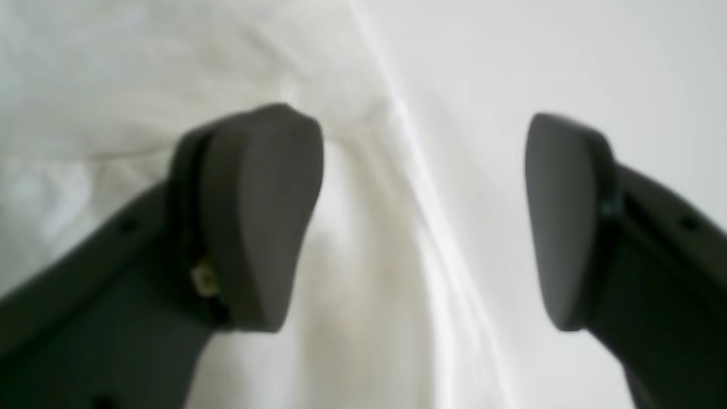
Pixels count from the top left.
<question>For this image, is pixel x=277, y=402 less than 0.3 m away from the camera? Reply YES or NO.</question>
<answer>YES</answer>
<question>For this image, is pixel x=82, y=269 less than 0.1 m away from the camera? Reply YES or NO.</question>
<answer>YES</answer>
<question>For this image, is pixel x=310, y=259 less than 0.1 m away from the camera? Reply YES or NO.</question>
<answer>NO</answer>
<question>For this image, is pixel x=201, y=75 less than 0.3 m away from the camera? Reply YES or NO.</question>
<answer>YES</answer>
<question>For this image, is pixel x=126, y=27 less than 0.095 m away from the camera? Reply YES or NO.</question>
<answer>NO</answer>
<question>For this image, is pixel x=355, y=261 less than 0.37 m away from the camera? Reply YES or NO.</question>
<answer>YES</answer>
